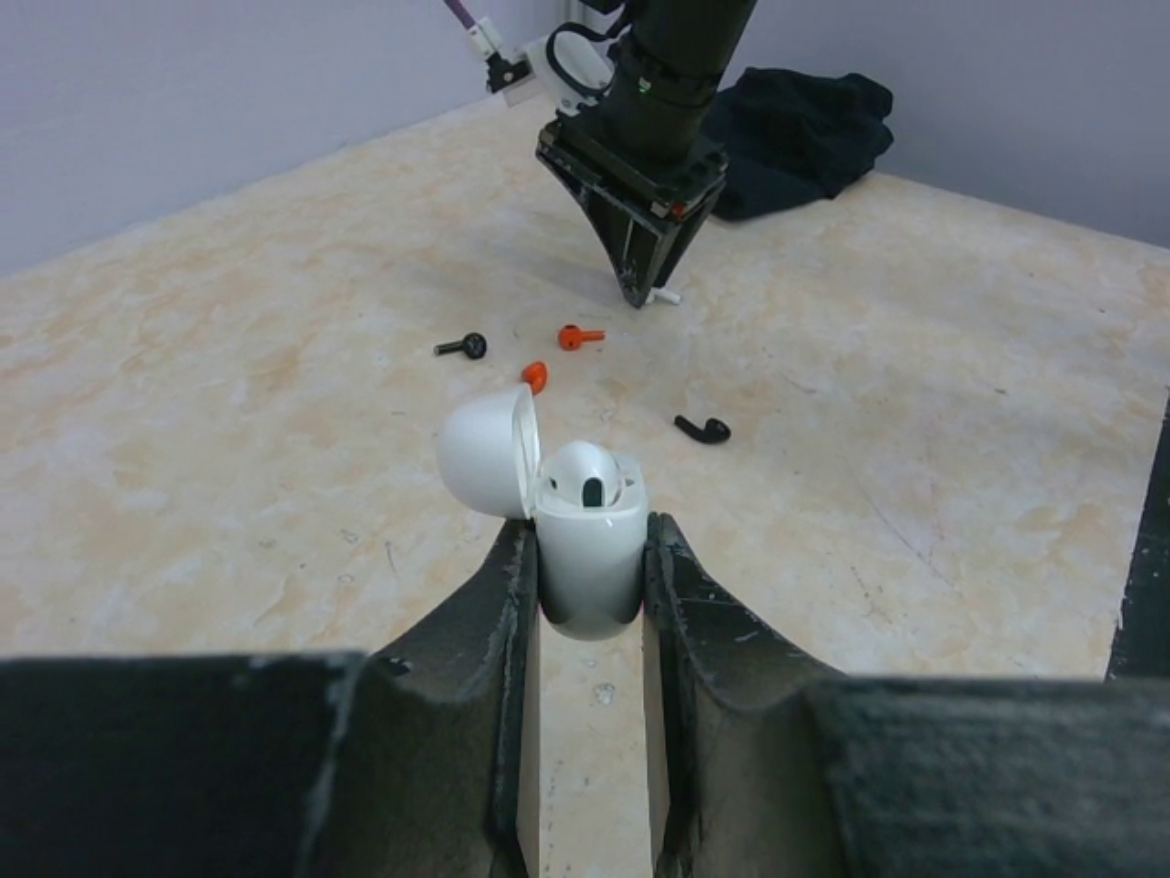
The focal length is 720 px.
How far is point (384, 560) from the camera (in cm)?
33.3
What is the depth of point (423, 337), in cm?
46.5
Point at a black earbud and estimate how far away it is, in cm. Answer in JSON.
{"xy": [717, 430], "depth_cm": 39.3}
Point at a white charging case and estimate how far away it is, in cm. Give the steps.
Position in the image: (582, 494)
Edges: (482, 398), (639, 600)
Span in pixels = sqrt((639 - 482)^2 + (600 - 398)^2) = 256 px
Physical span: about 4.6 cm
Distance = focal length * physical span / span in pixels = 720 * 4.6 / 256 = 12.9 cm
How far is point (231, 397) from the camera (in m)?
0.42
